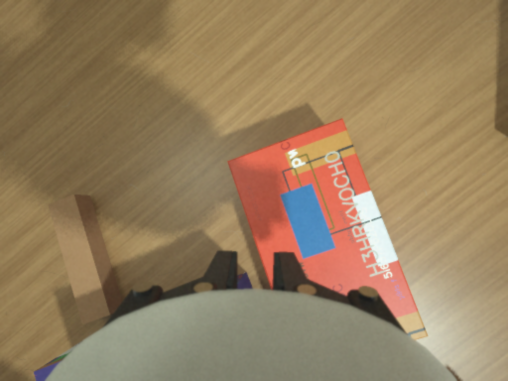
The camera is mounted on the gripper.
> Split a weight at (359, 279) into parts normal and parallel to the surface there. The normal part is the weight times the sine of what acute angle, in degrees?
About 90 deg.
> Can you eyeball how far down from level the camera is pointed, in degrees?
About 82 deg.
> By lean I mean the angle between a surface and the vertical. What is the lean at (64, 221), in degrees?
About 90 deg.
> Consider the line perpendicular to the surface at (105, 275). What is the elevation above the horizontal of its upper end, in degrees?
About 0 deg.
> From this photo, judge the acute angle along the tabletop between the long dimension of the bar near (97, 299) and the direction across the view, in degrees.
About 70 deg.
